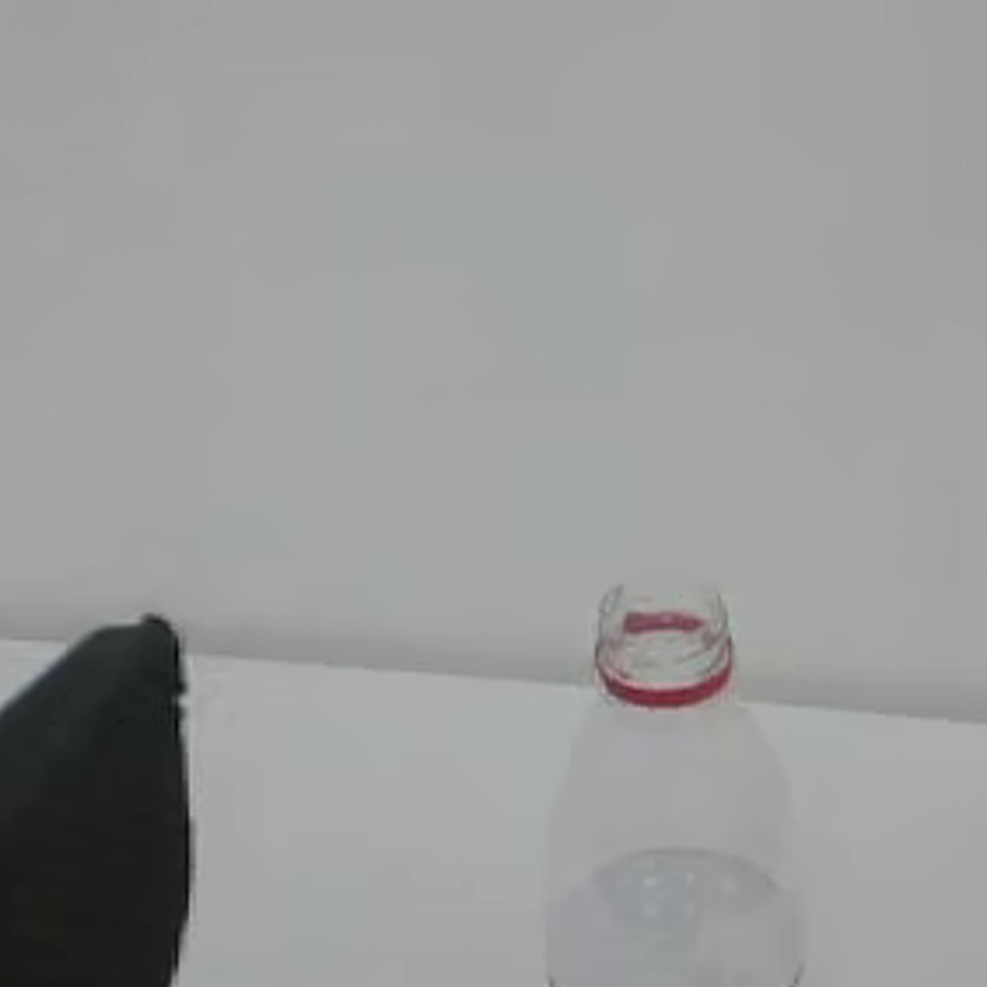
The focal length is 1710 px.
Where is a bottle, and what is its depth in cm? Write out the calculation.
Position in the image: (684, 985)
Edges: (548, 921), (799, 901)
Apparent span = √((799 - 548)² + (921 - 901)²) = 252 px
True span ≈ 6.0 cm
Depth = focal length × true span / apparent span = 1710 × 6.0 / 252 = 40.7 cm
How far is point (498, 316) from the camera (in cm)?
66.6
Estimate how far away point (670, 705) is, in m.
0.377
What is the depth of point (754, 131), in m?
0.613
